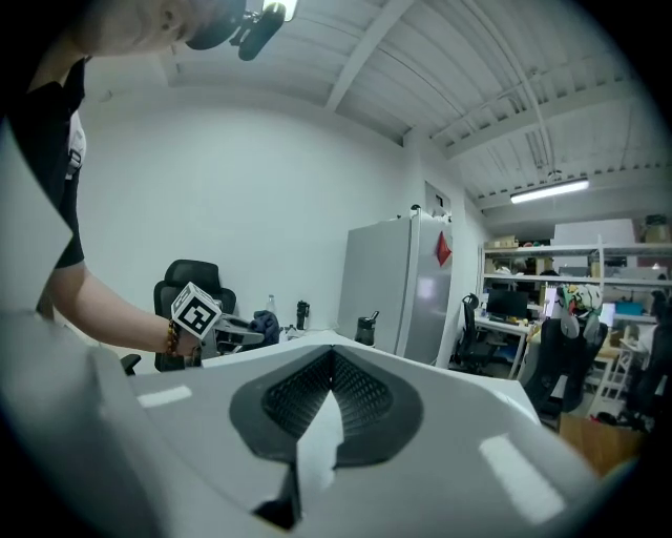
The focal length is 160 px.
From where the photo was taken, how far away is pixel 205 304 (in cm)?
23.6

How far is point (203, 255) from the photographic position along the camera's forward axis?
85.1 centimetres

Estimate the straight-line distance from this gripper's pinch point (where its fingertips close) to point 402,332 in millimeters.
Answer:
686

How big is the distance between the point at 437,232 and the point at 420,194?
2.553 feet

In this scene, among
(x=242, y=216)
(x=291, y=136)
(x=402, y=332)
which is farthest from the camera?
(x=291, y=136)

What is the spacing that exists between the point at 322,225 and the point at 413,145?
1.400 m

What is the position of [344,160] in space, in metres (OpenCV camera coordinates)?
(0.095, -0.930, 1.224)

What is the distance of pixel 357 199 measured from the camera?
49.98 inches

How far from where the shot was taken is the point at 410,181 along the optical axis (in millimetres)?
1412

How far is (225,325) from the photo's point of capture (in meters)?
0.287

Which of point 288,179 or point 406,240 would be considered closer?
point 406,240

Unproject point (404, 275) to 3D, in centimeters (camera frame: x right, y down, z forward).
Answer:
(32.9, 4.0, 70.1)

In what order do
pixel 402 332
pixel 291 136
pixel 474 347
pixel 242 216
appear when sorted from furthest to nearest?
pixel 474 347
pixel 291 136
pixel 242 216
pixel 402 332

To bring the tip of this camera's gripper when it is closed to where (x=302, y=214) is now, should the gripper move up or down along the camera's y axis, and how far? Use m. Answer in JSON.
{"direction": "up", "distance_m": 0.431}

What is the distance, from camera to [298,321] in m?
1.048

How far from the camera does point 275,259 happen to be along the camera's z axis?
3.394 feet

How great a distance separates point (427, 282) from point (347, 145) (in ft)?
4.373

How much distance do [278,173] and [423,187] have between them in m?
1.275

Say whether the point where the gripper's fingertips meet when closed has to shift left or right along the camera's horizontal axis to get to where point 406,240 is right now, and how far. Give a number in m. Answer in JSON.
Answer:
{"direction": "right", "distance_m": 0.355}

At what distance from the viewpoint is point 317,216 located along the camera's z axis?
1141mm

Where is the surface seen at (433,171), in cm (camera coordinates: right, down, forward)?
(104.7, -101.0, 136.8)

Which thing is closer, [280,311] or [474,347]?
[280,311]

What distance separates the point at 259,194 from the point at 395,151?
1.492m

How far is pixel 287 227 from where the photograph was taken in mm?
1059

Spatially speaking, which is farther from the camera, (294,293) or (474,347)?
(474,347)

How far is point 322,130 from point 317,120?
13.3cm

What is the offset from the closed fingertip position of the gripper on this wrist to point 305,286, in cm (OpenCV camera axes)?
(-20.0, 8.3, 100.6)
